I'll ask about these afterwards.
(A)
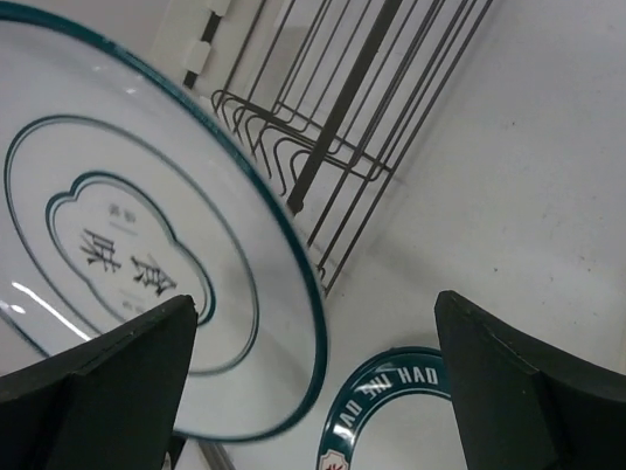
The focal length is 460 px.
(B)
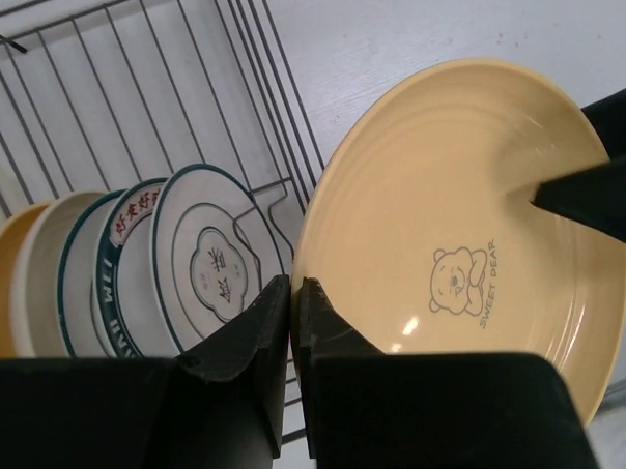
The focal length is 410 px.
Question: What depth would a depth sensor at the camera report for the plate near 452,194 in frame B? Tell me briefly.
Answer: About 19.2 centimeters.

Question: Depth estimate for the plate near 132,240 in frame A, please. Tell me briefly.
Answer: About 17.6 centimeters.

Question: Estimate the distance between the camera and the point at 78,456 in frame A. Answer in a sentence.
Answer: That's 8.1 centimeters.

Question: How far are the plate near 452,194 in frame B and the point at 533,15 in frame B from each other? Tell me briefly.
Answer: Roughly 32.1 centimeters.

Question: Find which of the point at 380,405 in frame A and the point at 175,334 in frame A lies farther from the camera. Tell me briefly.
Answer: Farther: the point at 380,405 in frame A

